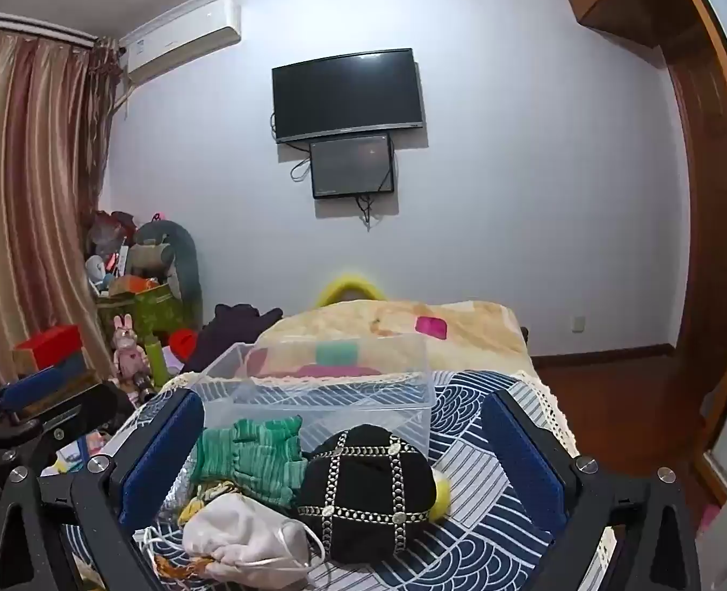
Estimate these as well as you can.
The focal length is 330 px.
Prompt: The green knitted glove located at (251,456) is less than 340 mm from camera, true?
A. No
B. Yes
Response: B

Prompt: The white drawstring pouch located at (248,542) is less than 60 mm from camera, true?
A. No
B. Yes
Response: A

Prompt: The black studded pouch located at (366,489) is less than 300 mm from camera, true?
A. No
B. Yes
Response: B

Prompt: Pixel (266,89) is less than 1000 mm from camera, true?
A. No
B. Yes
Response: A

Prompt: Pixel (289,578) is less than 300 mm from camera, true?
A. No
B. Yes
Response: B

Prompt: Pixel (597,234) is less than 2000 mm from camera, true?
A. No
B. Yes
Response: B

